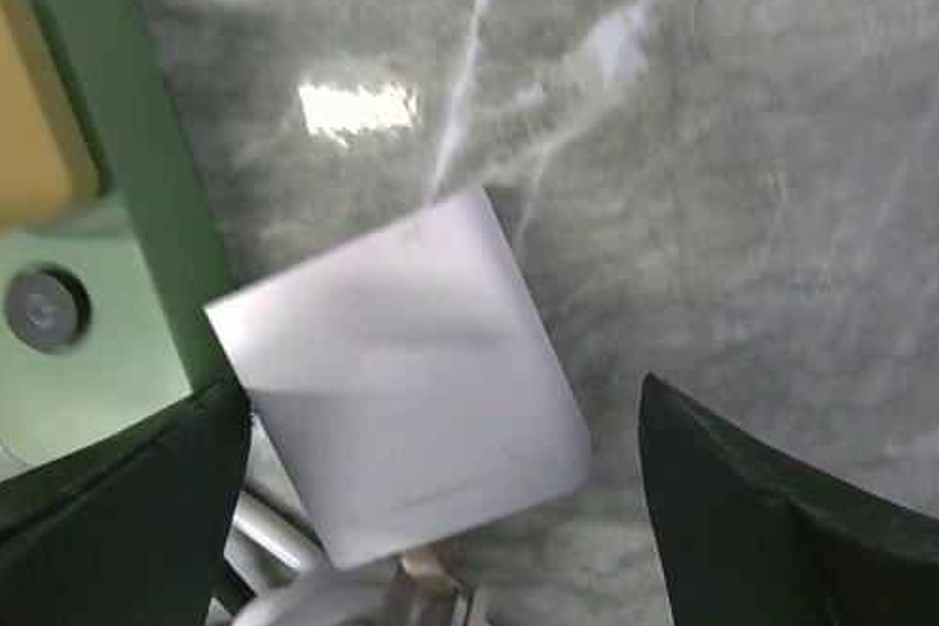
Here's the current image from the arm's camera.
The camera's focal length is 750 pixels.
Suppose the picture is reflected across a vertical line. Would the green power strip near [129, 262] then sit to the left or right of the white adapter block near [399, 376]? right
Would the green power strip near [129, 262] have to move leftward in the picture to reach its centre? no
